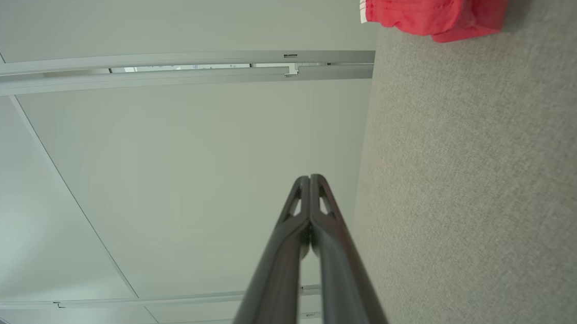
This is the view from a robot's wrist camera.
1. I'm wondering how far the spot at pixel [202, 34] is from the spot at pixel [415, 132]. In inches, please. No need to be exact.
Roughly 23 inches.
2. Between the spot at pixel [178, 198] and the spot at pixel [370, 223], how far is it? In inches, please. No need to be exact.
26 inches
3. What's the straight distance from the spot at pixel [130, 145] over to the spot at pixel [124, 223]? In inches, please. No need to be exact.
Around 13 inches.
4. The spot at pixel [415, 132] is how far from the camera? In inches, please. No need to be exact.
The camera is 9 inches from the spot at pixel [415, 132].
5. What's the distance to the spot at pixel [178, 198] from the camera position? In inches, please. No need to be exact.
It's about 33 inches away.
6. From this vantage point, how far off is the spot at pixel [202, 34]? In inches, please. No need to be exact.
The spot at pixel [202, 34] sits about 24 inches away.
7. Which is closest to the camera between the spot at pixel [370, 223] and the spot at pixel [124, 223]?
The closer one is the spot at pixel [370, 223].
8. So how far away from us is the spot at pixel [130, 145] in this picture? In inches, please. No need to be exact.
The spot at pixel [130, 145] sits about 29 inches away.
